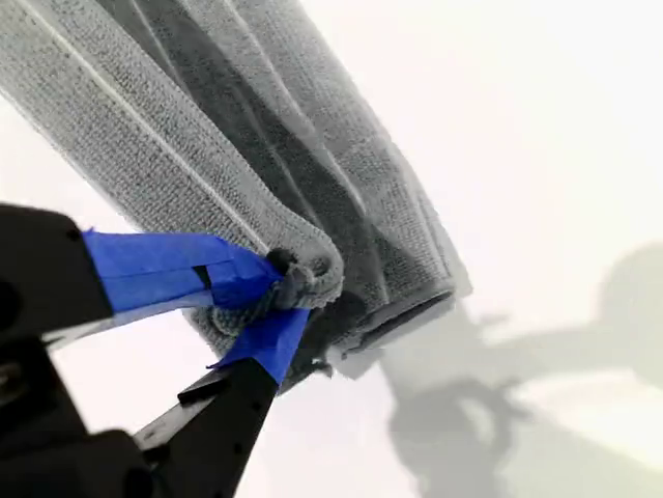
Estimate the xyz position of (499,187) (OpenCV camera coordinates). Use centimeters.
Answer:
(5.9, -2.2, 16.7)

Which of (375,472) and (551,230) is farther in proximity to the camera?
(375,472)

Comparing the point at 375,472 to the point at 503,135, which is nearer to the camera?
the point at 503,135

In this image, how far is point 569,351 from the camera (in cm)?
16.8

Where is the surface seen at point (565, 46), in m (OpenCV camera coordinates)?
(0.073, -0.064, 0.150)

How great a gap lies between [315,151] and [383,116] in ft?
0.097

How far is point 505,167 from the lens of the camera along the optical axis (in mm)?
165

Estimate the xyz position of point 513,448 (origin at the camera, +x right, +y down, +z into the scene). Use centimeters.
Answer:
(6.9, 7.8, 18.3)

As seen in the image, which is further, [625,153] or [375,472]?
[375,472]

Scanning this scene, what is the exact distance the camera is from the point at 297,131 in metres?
0.177

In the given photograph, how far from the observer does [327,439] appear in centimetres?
22.2

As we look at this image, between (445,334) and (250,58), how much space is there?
131 millimetres

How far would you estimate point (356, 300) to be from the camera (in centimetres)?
17.9

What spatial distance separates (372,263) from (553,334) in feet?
0.229

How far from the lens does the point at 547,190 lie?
161mm

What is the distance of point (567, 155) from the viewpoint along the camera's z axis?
156 millimetres

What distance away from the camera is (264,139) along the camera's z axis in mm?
178

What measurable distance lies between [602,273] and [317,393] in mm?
130

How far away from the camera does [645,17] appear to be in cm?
13.8

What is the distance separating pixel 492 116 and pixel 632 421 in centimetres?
11.7

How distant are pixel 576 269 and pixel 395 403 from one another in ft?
0.301
